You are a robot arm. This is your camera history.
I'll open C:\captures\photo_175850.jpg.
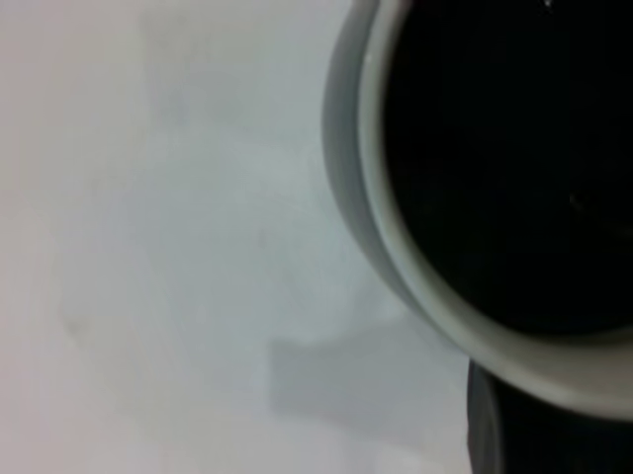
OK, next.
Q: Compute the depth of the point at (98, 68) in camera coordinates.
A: 6.9 in
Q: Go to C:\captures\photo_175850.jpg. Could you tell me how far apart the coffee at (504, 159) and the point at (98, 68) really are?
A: 4.8 in
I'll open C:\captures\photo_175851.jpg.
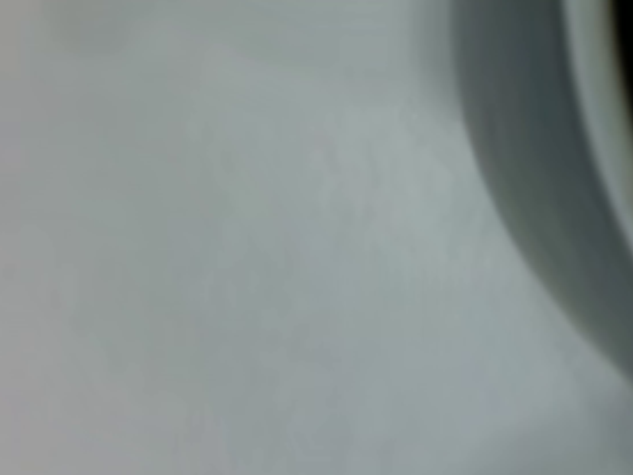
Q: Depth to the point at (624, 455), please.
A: 7.3 in
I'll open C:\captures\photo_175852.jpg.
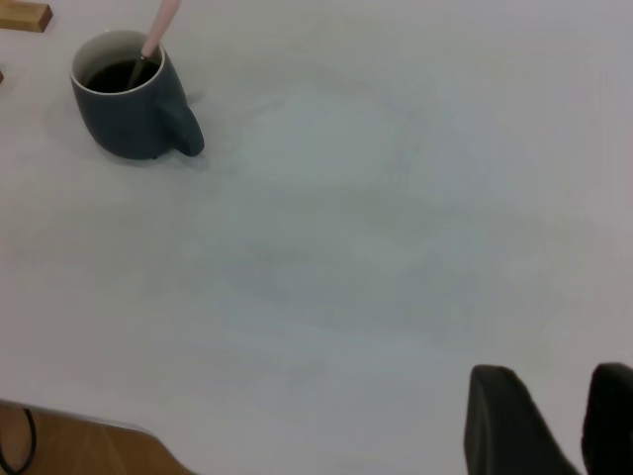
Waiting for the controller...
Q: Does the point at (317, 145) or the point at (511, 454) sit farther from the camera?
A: the point at (317, 145)
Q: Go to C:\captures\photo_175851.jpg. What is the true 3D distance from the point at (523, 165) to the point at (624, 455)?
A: 1.7 in
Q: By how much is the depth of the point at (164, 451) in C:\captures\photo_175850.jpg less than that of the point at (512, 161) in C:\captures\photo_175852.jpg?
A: 15.6 in
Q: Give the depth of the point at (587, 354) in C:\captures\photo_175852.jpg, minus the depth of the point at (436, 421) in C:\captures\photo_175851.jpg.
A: 12.0 in
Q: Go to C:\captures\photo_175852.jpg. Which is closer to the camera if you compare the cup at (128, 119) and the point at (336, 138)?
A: the cup at (128, 119)
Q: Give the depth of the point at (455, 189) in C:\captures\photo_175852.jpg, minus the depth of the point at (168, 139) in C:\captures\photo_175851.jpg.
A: 15.3 in
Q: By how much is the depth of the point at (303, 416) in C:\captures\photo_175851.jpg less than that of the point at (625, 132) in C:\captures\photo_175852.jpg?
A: 16.8 in
